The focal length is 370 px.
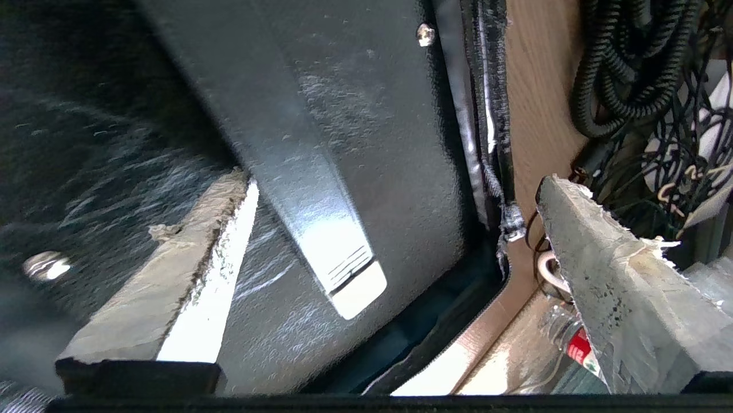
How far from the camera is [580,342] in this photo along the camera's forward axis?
57.3cm

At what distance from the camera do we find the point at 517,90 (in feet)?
1.356

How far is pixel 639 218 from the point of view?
62.8 cm
